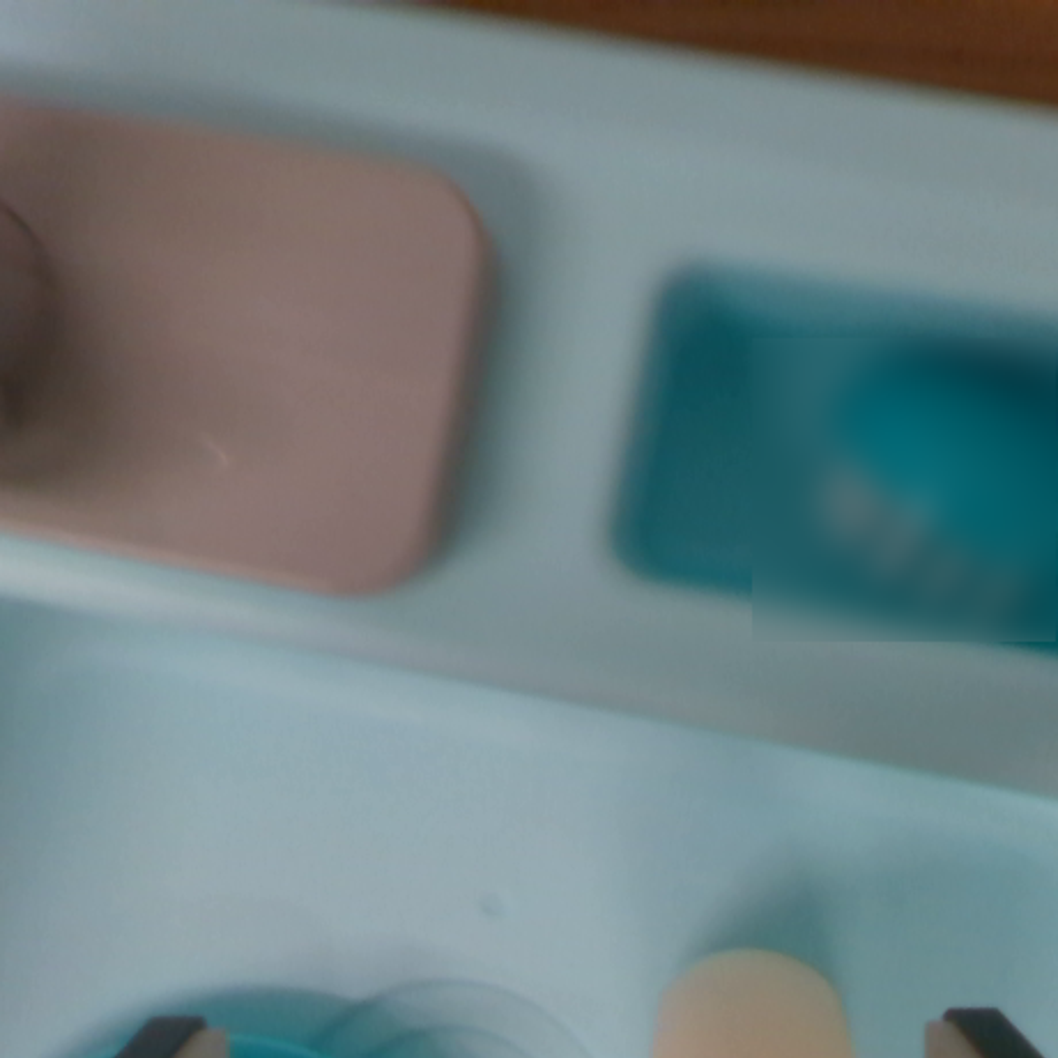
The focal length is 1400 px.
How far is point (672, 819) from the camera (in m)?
0.231
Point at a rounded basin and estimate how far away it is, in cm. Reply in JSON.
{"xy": [410, 854], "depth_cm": 23.3}
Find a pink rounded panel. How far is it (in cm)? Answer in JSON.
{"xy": [238, 332], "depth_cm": 15.5}
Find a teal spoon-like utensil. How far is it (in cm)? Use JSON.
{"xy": [962, 495], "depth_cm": 17.4}
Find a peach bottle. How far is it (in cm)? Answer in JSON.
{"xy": [755, 1033], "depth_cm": 18.6}
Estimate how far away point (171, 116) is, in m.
0.168
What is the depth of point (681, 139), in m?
0.167
